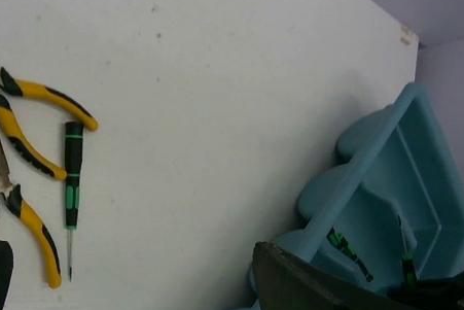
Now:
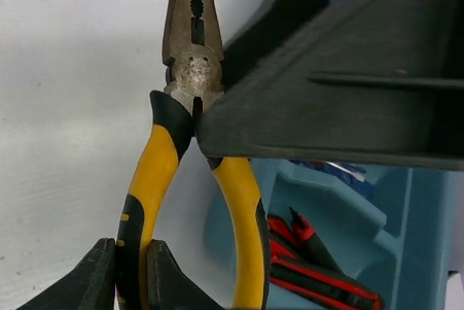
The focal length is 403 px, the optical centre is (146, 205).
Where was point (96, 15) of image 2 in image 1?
[175, 157]
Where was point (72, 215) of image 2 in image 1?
[100, 303]
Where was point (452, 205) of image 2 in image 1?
out of view
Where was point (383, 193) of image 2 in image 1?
out of view
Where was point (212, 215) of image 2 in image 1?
out of view
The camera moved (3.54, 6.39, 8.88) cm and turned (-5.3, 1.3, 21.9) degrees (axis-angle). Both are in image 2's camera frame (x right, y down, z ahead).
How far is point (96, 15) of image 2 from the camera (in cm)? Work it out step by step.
Same point in image 1: (175, 157)
Lens distortion: small
With the camera's turn undone = (175, 157) rotated by (5.3, -1.3, -21.9) degrees = (139, 114)
Shift in y = 114 - 15 = 99 px
Pixels from centre = 114 - 205 = -91 px
Depth = (focal length * move down - pixels from centre * move ahead) / shift = (403 * 6.39 - (-91) * 8.88) / 99 = (2575.17 - (-808.08)) / 99 = 3383.25 / 99 = 34.2 cm
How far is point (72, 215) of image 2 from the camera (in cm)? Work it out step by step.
Same point in image 1: (100, 303)
Lens distortion: small
With the camera's turn undone = (100, 303) rotated by (5.3, -1.3, -21.9) degrees = (124, 277)
Shift in y = 277 - 215 = 62 px
Pixels from centre = 277 - 205 = 72 px
Depth = (focal length * move down - pixels from centre * move ahead) / shift = (403 * 6.39 - 72 * 8.88) / 62 = (2575.17 - 639.36) / 62 = 1935.81 / 62 = 31.2 cm
